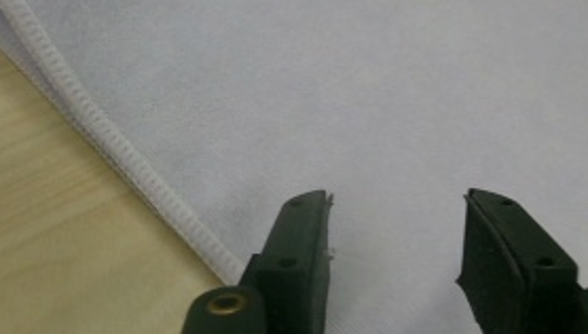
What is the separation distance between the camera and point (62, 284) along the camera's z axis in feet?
0.424

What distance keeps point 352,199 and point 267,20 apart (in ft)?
0.297

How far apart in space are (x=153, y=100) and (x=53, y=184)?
0.144 feet

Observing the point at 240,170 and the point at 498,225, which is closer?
the point at 498,225

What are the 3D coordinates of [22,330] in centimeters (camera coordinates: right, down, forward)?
(-6.7, 4.1, 12.1)

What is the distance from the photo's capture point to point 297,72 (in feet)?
0.610

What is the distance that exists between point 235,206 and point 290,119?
0.145 ft

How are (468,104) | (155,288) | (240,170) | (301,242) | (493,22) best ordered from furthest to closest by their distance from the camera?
(493,22), (468,104), (240,170), (155,288), (301,242)

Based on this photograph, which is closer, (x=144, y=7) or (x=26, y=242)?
(x=26, y=242)

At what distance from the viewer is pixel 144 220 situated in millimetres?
144

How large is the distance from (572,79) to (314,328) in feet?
0.688

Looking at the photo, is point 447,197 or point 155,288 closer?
point 155,288

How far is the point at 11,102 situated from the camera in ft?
0.523

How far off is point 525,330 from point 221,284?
89 millimetres

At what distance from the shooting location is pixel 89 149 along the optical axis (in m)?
0.155

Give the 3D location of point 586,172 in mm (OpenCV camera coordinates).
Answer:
(127, 2, 185)

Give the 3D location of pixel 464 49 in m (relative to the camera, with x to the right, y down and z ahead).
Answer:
(0.081, -0.056, 0.214)

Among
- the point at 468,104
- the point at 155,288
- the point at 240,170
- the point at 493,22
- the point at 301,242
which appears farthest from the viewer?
the point at 493,22

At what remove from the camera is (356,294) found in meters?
0.137

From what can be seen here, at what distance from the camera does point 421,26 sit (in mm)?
217

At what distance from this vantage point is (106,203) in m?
0.145

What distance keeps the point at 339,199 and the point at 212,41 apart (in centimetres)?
8.4

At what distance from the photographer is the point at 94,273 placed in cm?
13.2
